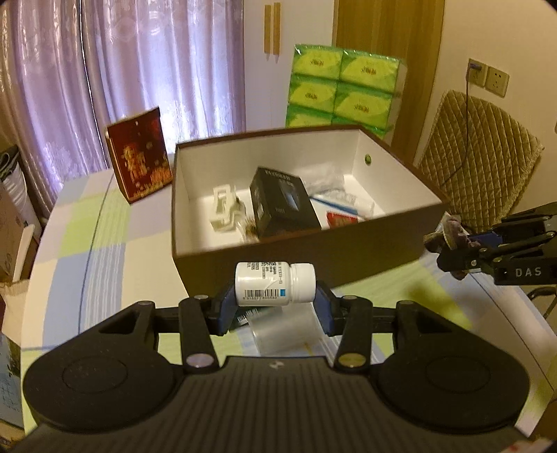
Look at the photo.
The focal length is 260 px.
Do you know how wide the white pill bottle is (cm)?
2.6 cm
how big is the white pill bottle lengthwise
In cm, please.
4.5 cm
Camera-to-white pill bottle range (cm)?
14.2 cm
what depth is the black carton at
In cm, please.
35.7 cm
